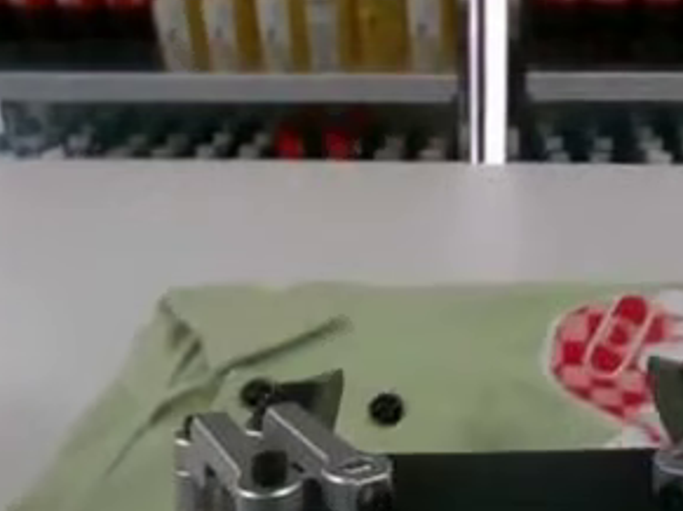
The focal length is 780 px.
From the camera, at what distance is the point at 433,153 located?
120.8 centimetres

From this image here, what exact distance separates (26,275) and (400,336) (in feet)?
0.752

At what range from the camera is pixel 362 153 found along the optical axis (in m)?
1.212

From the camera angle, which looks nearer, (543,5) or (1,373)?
(1,373)

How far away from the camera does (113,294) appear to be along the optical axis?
1.507 feet

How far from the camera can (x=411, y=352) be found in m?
0.380

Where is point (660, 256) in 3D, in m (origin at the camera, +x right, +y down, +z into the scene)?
(0.188, 0.001, 0.436)

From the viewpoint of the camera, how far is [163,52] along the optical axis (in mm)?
1181

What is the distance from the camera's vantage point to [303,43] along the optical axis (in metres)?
1.123

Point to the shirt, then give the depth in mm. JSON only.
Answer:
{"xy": [449, 362], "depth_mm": 370}

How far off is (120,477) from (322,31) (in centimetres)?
87.7

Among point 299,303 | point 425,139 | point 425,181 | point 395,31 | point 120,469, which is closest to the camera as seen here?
point 120,469

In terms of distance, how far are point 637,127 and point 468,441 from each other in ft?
3.344

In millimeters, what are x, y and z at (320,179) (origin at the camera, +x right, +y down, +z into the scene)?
(-13, -56, 582)

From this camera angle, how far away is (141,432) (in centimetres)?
34.8

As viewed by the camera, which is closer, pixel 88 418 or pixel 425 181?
pixel 88 418

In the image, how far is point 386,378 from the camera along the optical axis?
36.5 centimetres

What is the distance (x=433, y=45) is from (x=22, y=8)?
0.585 m
